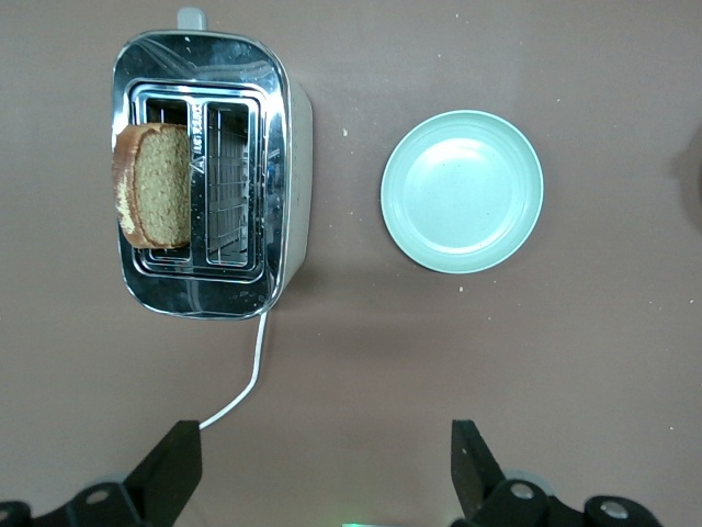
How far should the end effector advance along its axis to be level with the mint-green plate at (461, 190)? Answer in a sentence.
Moving straight along its axis, the tool tip reaches the level of the mint-green plate at (461, 190) after 15.1 inches.
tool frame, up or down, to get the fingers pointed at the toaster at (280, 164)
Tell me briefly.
The gripper should go up.
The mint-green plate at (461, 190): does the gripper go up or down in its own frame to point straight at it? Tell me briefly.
Move up.
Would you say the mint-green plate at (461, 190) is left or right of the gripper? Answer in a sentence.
To center on the mint-green plate at (461, 190), the arm must translate right.
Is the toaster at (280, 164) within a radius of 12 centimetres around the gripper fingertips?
No.
